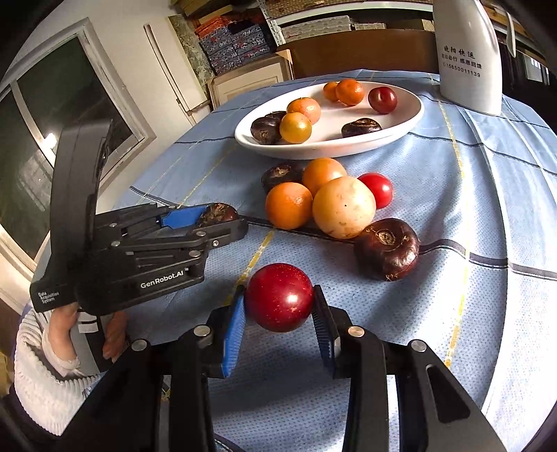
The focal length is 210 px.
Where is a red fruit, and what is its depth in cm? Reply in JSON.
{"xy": [279, 292], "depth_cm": 10.2}
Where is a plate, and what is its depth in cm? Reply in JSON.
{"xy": [326, 142], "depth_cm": 16.6}
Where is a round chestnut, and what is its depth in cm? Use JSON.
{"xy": [265, 129], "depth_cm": 23.1}
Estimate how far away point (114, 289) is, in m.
0.083
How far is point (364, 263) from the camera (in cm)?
12.1
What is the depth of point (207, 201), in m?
0.246
